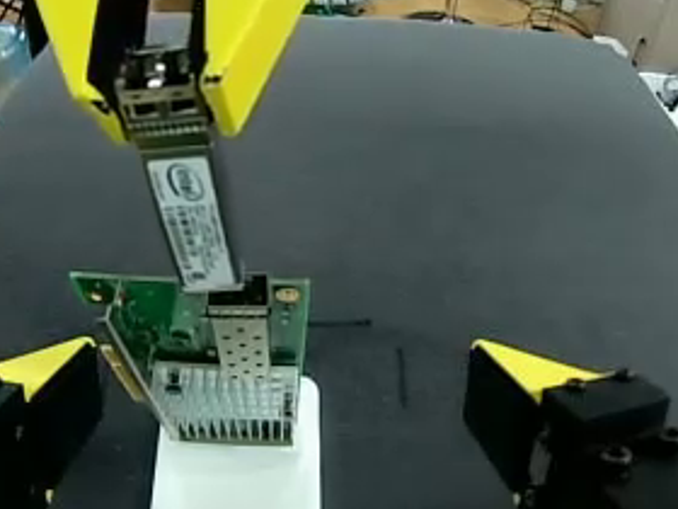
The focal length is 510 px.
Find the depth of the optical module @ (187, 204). 10.1 cm.
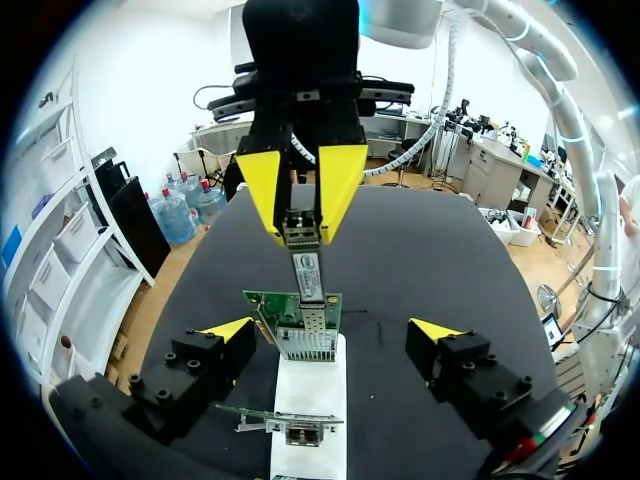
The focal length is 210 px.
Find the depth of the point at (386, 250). 37.2 cm.
